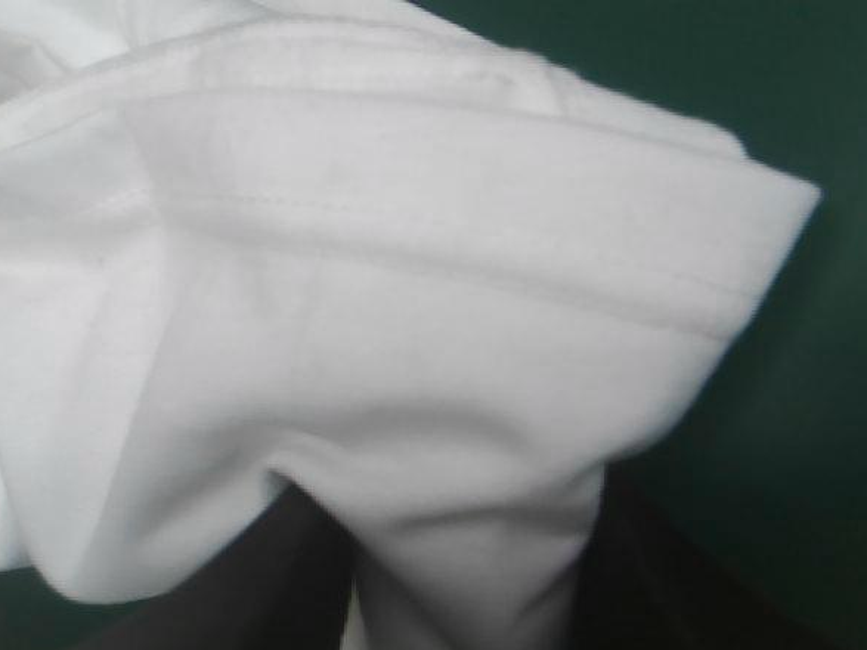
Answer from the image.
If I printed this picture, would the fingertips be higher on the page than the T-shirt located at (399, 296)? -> no
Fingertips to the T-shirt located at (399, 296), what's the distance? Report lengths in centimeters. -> 4.1
